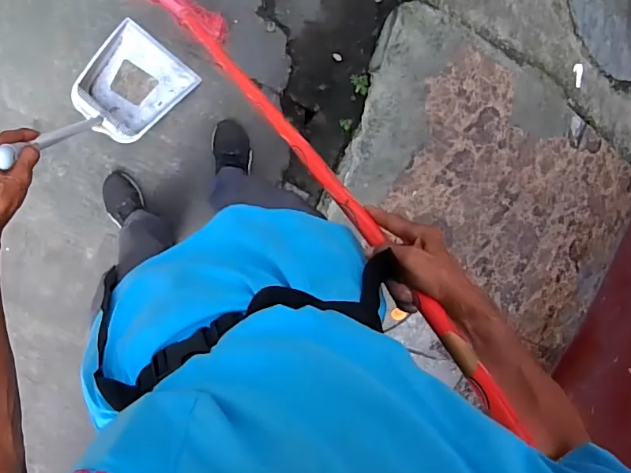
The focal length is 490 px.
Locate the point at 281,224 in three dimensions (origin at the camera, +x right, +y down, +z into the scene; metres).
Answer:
(-0.037, -0.013, 0.527)

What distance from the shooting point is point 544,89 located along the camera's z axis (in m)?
1.410

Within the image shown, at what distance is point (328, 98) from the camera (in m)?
1.324

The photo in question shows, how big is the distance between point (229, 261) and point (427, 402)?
10.07 inches

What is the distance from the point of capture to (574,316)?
167.8 cm

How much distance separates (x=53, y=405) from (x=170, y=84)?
3.445 feet

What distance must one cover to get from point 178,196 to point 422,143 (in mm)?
689

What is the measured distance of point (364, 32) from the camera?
1287 millimetres

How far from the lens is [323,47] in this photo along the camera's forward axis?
4.188 ft

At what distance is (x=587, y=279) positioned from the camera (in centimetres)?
164.9

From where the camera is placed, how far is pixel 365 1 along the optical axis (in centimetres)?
126.9

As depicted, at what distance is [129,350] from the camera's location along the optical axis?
1.386ft

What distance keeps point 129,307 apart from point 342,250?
0.235 meters

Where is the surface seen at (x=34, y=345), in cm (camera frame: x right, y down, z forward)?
(-86.1, 34.2, 129.9)

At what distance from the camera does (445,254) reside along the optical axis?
0.490m

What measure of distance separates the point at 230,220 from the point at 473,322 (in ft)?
0.941

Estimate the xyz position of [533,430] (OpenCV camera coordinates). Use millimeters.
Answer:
(212, 177, 399)
